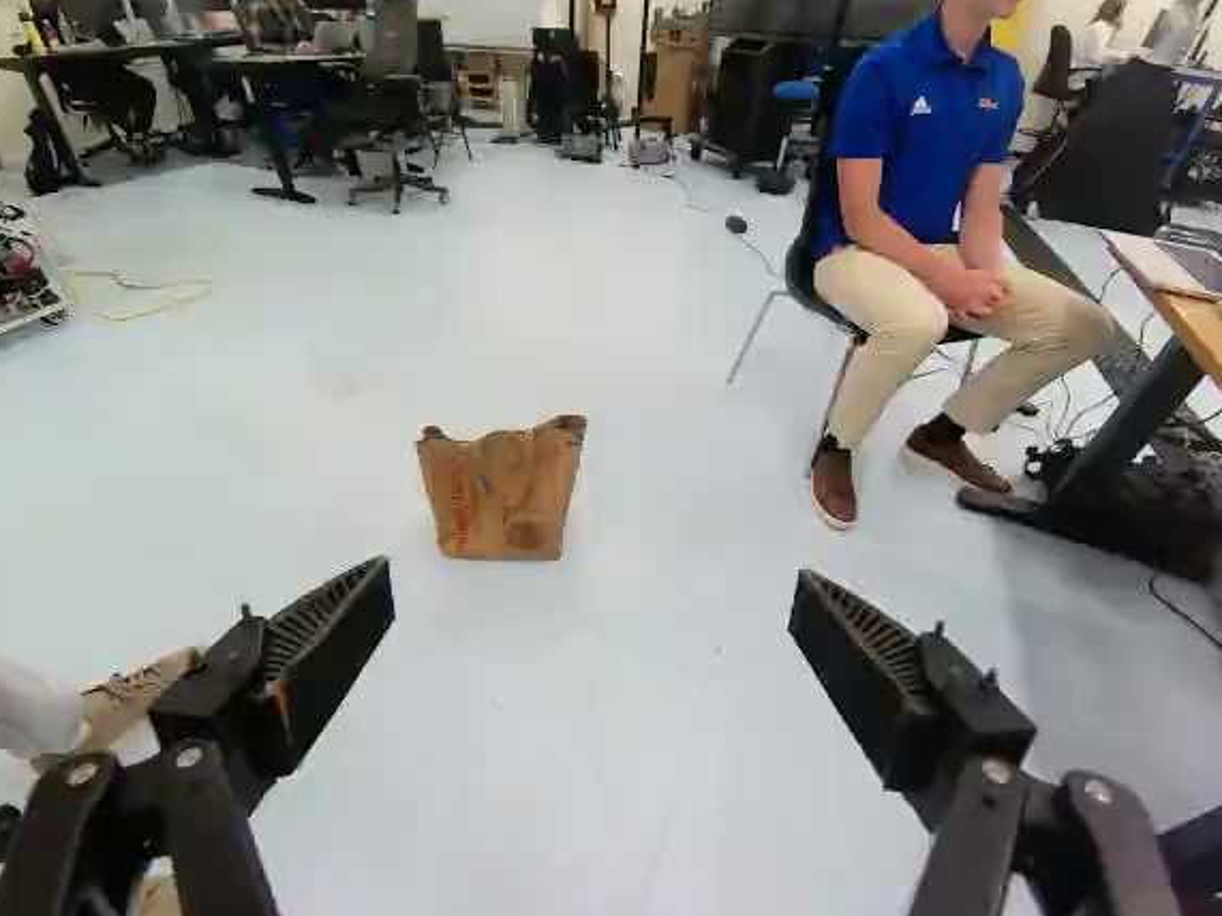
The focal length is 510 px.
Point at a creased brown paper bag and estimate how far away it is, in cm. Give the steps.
Pixel: (503, 497)
Endpoints: (424, 487), (572, 487)
Apparent size = 572 - 424 = 148 px
Physical size ≈ 30.5 cm
Distance = focal length * physical size / apparent size = 510 * 30.5 / 148 = 105.1 cm
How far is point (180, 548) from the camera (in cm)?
115.1
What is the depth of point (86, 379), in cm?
165.5
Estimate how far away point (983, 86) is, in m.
1.079
